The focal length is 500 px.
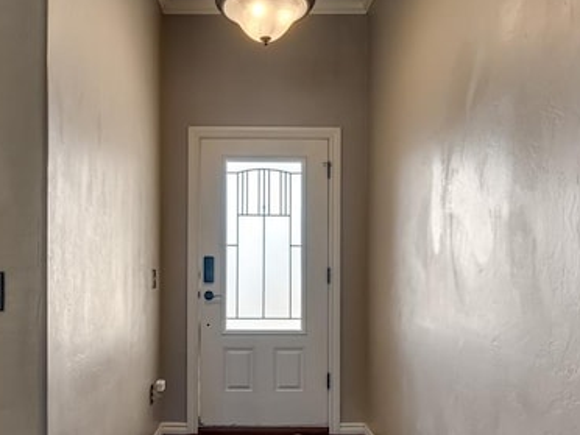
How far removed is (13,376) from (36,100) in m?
0.85

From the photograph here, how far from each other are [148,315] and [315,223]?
131 centimetres

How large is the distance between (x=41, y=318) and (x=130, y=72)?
5.34 ft

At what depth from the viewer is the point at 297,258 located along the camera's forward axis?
11.6ft

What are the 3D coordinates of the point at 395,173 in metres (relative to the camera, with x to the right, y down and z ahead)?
(0.59, -0.24, 2.96)

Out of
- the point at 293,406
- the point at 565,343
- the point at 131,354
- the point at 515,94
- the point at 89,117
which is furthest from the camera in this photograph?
the point at 293,406

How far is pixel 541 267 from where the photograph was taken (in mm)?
1437

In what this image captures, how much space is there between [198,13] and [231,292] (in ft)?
6.43

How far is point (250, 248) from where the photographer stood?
352 centimetres

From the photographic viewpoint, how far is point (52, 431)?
147 cm

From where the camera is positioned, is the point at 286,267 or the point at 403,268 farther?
the point at 286,267

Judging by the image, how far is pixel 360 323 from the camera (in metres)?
3.51

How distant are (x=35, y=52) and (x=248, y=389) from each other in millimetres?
2612

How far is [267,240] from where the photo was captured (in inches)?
139

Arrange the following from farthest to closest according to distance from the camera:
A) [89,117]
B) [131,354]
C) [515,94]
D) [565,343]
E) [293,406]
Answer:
[293,406] > [131,354] > [89,117] > [515,94] > [565,343]

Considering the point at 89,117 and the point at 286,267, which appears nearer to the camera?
the point at 89,117

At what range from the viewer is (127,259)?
253 centimetres

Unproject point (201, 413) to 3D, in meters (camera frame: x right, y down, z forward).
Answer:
(-0.62, 1.39, 3.38)

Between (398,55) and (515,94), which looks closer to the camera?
(515,94)

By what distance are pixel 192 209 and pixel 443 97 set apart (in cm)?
188

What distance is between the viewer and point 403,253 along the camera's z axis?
2755 mm

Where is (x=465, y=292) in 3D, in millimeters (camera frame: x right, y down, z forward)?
(661, 291, 1943)

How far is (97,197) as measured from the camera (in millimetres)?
2049
